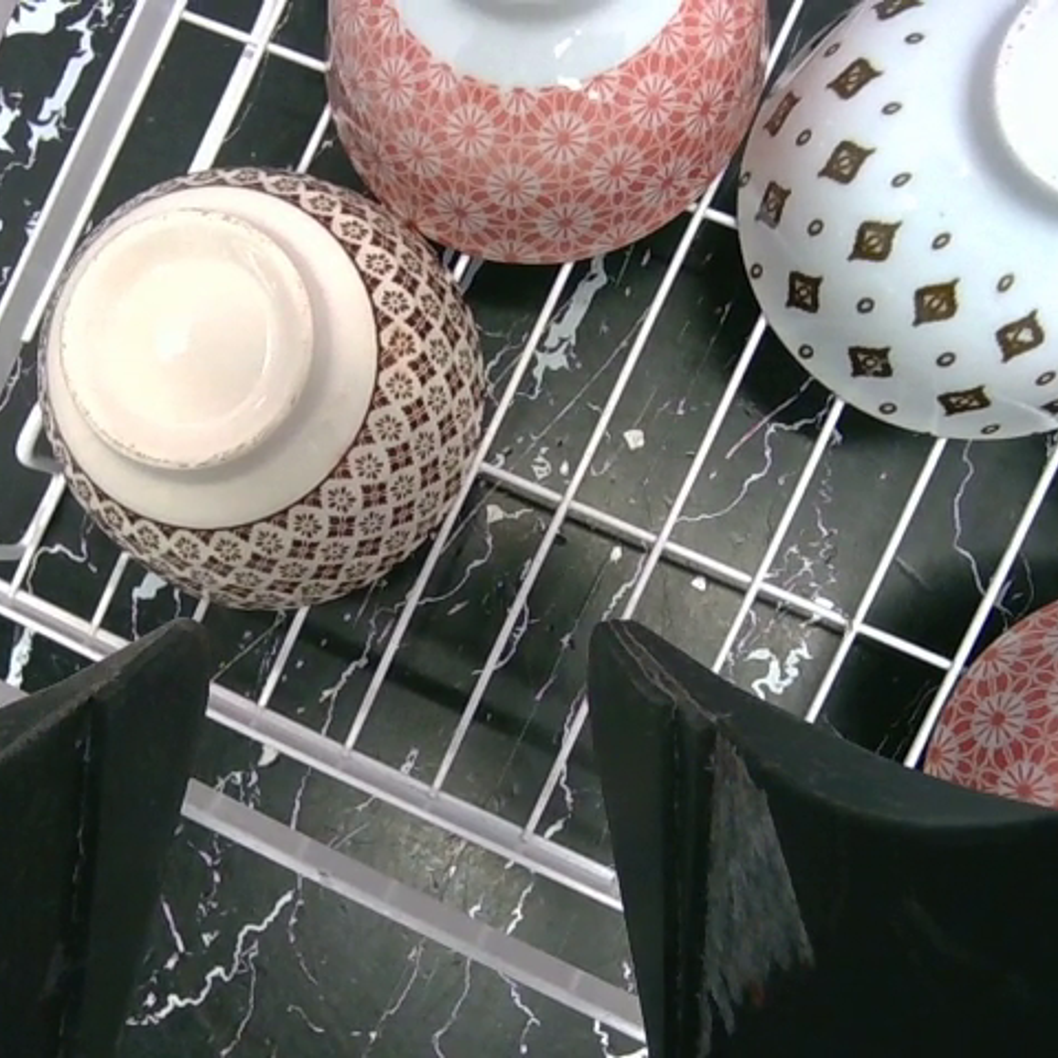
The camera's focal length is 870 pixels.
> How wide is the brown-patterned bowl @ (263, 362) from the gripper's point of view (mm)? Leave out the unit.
103
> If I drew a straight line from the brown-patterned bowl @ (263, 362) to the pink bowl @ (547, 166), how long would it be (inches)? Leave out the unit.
3.1
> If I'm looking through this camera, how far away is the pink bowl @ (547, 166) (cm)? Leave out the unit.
19.4
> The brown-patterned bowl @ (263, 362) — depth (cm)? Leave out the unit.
17.3
